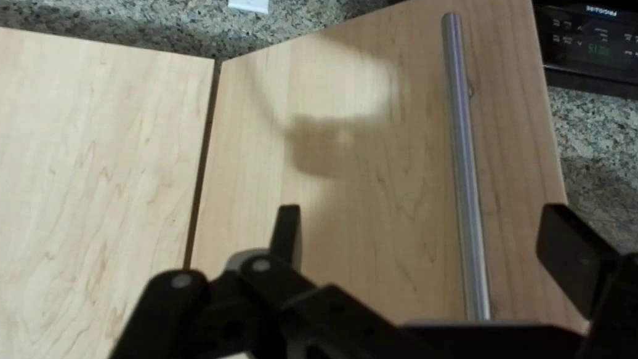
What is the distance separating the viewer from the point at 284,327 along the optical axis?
0.097 metres

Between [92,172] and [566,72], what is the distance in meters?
0.783

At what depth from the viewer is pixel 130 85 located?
0.376 metres

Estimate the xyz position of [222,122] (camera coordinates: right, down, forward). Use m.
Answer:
(-0.080, -0.047, 0.380)

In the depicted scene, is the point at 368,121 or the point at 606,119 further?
the point at 606,119

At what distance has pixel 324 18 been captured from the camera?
82.3 cm

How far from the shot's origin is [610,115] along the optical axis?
0.856 metres

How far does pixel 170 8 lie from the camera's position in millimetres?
762

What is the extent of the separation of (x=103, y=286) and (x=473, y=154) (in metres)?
0.258

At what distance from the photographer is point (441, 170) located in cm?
24.9

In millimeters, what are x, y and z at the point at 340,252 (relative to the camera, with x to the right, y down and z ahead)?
(13, 44, 271)

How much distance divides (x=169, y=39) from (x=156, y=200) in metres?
0.479

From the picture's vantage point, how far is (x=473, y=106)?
252mm

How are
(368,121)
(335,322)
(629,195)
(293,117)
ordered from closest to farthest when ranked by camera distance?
(335,322) < (368,121) < (293,117) < (629,195)

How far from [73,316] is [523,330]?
0.990 ft

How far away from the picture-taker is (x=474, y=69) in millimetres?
260

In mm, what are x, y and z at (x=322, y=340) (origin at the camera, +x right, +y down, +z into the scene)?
(1, 30, 85)

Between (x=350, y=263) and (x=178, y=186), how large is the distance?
0.525 ft

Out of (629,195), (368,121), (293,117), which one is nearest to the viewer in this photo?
(368,121)

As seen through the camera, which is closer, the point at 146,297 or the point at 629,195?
the point at 146,297

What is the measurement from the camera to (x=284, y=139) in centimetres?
33.5

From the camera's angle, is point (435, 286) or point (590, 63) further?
point (590, 63)

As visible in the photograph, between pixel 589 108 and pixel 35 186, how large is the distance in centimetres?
90.5
